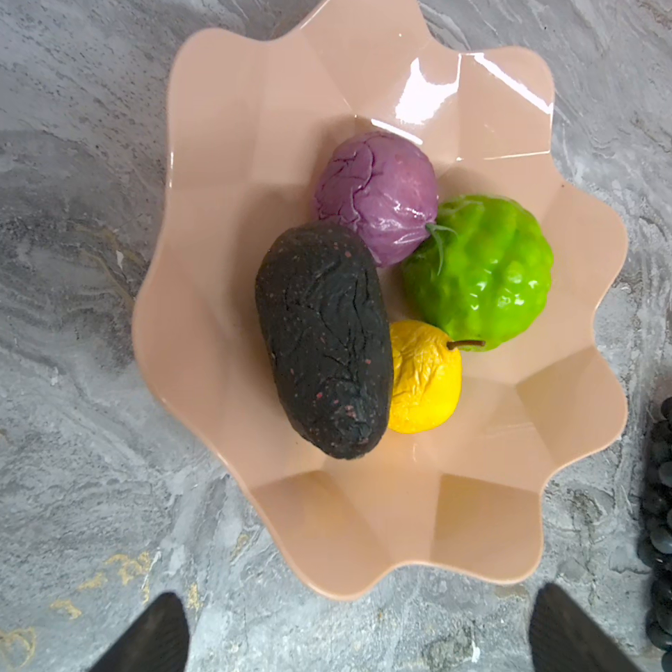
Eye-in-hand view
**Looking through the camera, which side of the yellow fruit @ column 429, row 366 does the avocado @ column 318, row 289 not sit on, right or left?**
Right.

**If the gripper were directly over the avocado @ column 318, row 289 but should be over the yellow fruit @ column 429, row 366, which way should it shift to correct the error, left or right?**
Right.

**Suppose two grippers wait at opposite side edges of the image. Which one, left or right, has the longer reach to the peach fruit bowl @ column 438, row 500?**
Left.

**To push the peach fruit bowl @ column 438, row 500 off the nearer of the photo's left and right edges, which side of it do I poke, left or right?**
Left.

